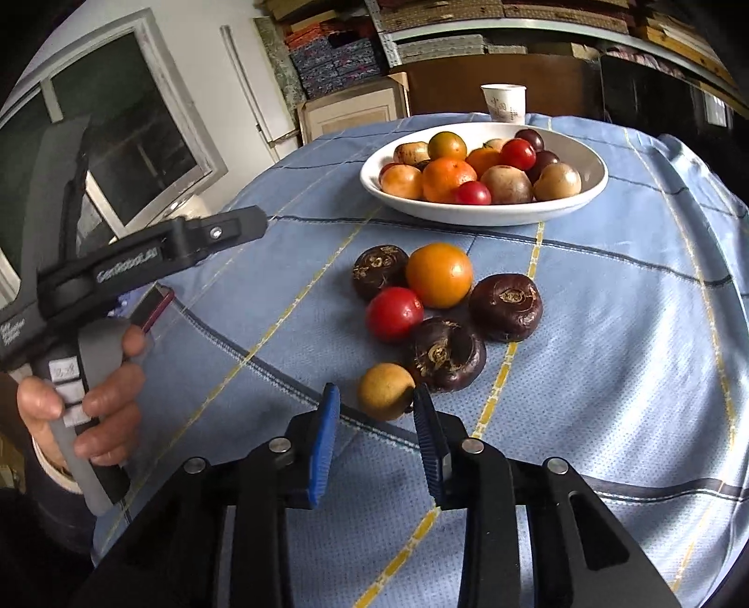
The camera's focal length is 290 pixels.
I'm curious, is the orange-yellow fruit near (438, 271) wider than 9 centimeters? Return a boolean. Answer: false
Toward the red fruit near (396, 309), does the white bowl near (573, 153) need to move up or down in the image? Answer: down
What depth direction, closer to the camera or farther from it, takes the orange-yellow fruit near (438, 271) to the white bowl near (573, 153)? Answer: farther
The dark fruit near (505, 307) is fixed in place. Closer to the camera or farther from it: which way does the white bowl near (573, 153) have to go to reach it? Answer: closer
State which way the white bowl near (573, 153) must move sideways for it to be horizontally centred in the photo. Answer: left
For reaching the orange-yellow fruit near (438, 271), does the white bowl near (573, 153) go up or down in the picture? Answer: down
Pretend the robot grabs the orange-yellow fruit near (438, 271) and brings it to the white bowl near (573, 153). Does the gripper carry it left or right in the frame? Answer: right
